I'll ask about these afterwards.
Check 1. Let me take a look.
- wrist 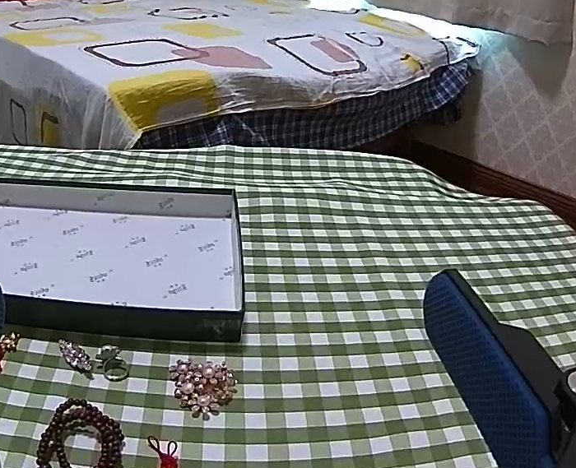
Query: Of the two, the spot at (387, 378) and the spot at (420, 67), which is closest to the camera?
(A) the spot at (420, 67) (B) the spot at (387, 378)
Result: B
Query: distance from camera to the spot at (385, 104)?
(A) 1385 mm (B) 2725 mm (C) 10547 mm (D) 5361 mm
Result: A
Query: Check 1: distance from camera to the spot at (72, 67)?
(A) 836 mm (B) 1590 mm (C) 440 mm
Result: A
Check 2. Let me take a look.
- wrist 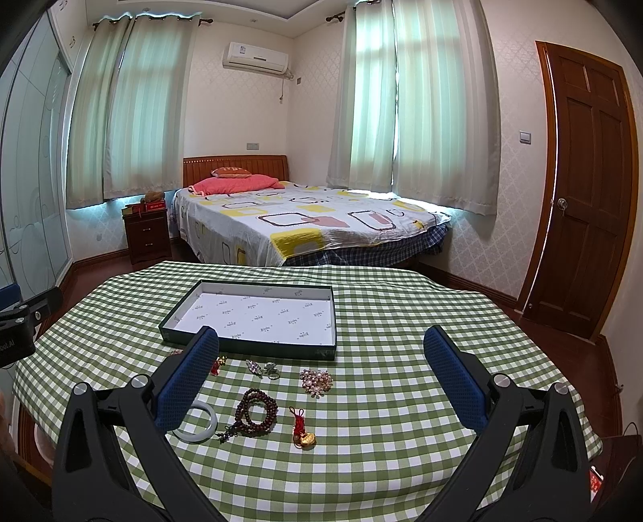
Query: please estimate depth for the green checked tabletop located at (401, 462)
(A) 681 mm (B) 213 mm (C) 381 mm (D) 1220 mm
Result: B
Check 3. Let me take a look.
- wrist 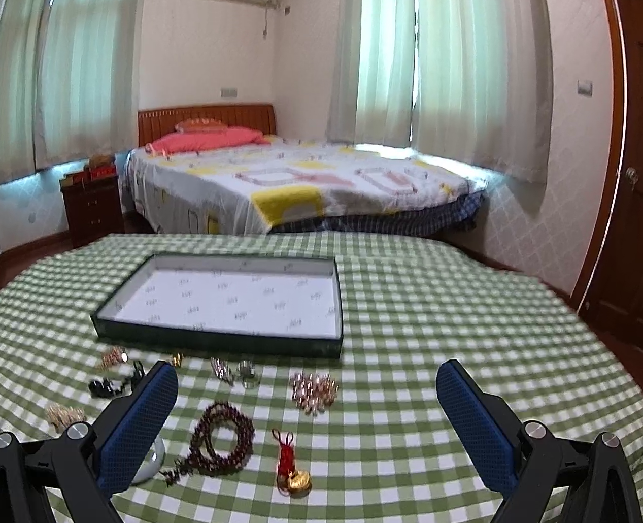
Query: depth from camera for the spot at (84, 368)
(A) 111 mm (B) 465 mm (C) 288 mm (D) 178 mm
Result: C
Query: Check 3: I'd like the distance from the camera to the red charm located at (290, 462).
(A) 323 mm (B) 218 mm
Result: B
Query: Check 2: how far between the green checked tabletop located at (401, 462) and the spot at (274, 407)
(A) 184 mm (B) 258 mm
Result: A
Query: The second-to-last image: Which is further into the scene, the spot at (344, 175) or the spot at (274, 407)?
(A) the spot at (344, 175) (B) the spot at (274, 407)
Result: A
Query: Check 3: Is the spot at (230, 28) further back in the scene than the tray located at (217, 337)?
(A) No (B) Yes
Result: B
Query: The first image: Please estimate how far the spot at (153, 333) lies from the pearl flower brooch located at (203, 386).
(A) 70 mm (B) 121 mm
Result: A
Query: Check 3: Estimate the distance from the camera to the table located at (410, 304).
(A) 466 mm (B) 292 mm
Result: A
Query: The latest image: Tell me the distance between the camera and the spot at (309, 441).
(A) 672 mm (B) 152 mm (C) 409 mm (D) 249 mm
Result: D
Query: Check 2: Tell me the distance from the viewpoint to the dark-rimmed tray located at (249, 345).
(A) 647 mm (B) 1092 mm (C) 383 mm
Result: C
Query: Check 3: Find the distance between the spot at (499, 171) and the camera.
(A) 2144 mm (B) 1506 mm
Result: B
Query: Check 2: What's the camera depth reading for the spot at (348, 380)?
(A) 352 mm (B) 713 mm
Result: A
